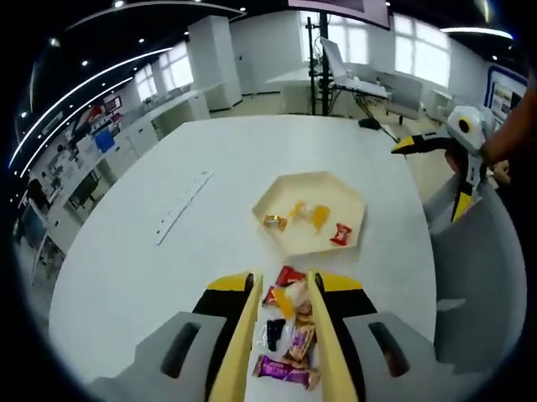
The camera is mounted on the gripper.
Q1. Is the tray at column 315, row 188 more than 30 centimeters wide, edge to edge?
a. No
b. Yes
A1. a

Q2. How far does the tray at column 315, row 188 lie from the point of view of this shot?
a. 21 centimeters
b. 6 centimeters
c. 40 centimeters
d. 11 centimeters
A2. c

